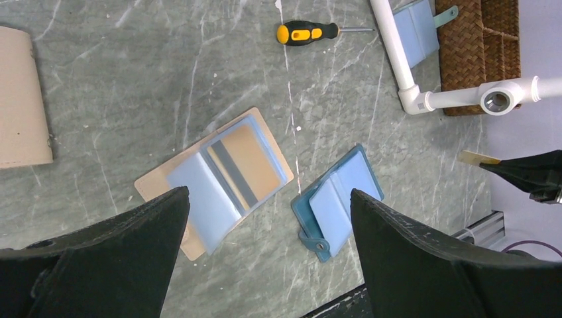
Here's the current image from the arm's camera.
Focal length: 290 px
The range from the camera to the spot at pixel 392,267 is 93 mm.
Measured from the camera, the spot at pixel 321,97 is 407 mm away.
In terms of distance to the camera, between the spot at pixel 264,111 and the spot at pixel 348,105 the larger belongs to the spot at pixel 348,105.
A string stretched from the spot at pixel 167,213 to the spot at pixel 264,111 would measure 251 mm.
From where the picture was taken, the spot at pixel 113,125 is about 266 mm away.
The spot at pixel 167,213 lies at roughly 121 mm from the camera.
